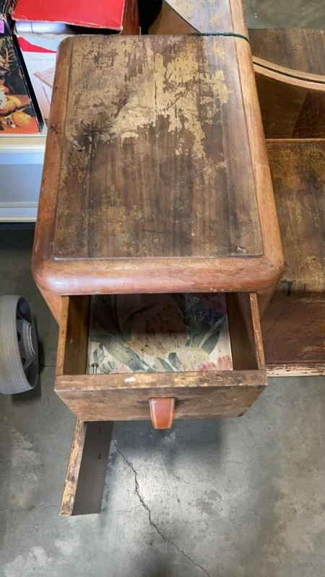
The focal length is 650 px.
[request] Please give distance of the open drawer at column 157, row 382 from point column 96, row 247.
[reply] 20.5 centimetres
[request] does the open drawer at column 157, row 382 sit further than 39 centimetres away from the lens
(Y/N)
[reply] Y
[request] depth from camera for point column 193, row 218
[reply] 91.2 centimetres
